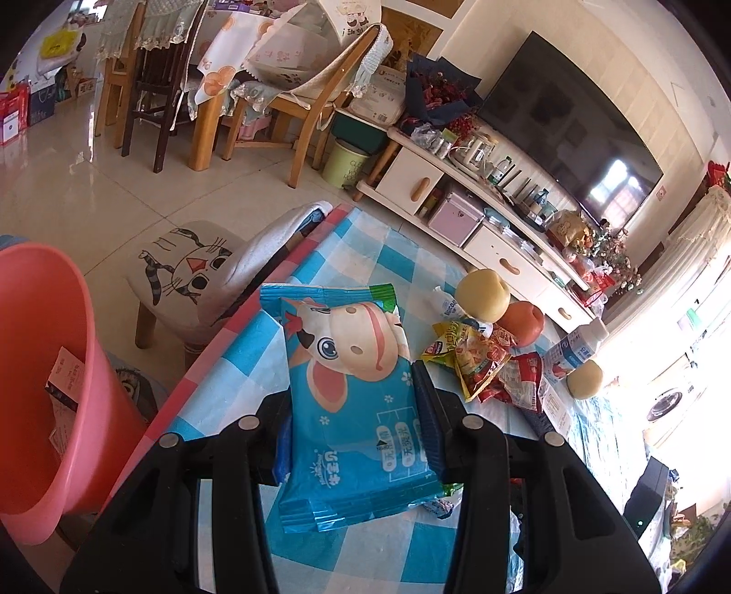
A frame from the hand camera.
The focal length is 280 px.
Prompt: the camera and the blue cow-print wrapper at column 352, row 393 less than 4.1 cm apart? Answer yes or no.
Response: no

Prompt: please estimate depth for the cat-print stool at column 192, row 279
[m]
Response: 0.435 m

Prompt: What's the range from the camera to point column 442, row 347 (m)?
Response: 0.286 m

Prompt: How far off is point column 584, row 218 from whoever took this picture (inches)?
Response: 52.0 in

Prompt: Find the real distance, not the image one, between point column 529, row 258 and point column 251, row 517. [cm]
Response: 163.8 cm

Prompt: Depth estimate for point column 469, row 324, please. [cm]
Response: 31.1 cm

